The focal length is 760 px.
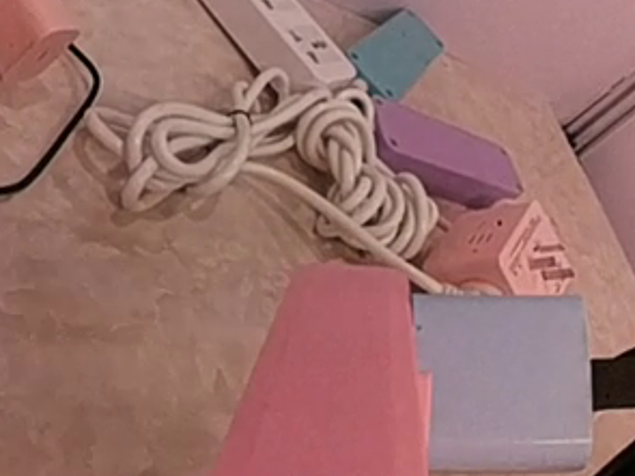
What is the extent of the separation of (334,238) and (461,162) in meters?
0.14

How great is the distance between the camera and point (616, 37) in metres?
0.77

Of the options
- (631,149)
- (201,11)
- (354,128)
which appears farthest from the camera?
(631,149)

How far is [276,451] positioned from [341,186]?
34.0 centimetres

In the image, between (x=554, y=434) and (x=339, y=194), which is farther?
(x=339, y=194)

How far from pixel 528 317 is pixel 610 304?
1.769ft

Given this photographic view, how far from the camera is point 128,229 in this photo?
35.7 centimetres

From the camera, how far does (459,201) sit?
56.1 centimetres

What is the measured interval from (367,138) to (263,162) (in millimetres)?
65

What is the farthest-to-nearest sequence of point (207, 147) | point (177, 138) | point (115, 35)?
point (115, 35), point (207, 147), point (177, 138)

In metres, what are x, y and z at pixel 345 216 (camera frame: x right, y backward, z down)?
(0.015, -0.415, -0.012)

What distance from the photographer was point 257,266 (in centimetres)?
40.0

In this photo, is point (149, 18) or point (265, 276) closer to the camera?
point (265, 276)

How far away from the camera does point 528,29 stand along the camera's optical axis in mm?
725

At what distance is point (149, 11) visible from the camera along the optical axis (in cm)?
46.1

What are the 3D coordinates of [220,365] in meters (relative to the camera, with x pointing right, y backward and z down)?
(-0.045, -0.349, 0.059)

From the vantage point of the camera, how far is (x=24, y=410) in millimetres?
273

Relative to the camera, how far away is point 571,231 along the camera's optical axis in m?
0.69

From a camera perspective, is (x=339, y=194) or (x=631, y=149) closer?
(x=339, y=194)

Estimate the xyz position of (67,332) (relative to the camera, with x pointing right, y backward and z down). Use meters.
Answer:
(-0.104, -0.304, 0.040)

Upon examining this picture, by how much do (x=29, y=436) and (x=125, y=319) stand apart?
0.07 m

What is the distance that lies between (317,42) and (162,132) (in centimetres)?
18.9

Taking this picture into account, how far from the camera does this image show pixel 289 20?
49.0cm
